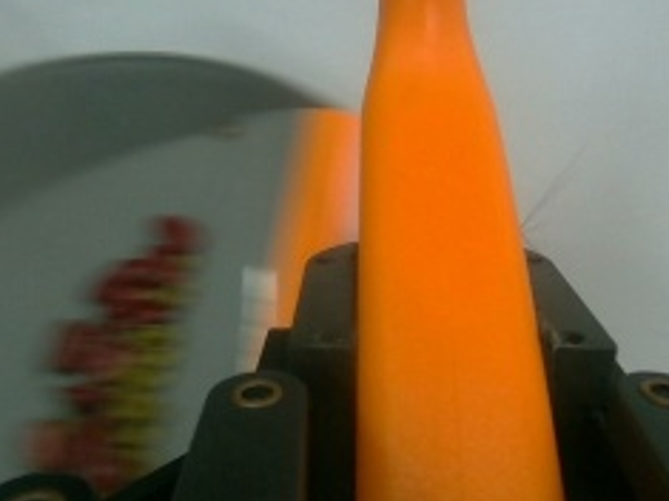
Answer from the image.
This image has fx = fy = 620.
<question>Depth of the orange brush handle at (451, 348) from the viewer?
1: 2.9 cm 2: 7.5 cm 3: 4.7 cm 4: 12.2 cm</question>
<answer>2</answer>
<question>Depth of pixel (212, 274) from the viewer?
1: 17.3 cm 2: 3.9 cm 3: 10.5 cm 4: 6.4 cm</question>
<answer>1</answer>
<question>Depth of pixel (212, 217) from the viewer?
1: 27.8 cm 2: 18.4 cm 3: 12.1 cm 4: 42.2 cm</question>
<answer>2</answer>
